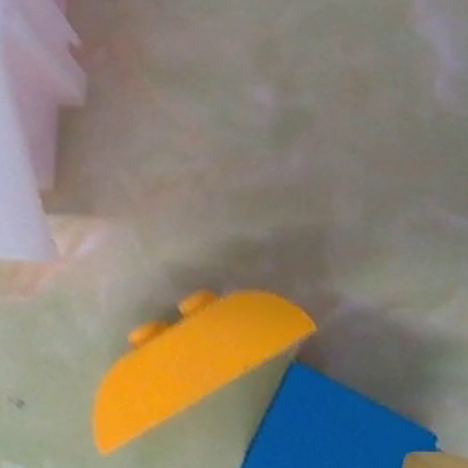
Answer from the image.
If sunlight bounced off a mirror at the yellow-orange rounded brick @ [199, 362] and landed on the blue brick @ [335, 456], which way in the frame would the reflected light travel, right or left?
right
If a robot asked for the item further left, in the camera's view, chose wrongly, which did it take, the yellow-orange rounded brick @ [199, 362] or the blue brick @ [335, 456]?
the blue brick
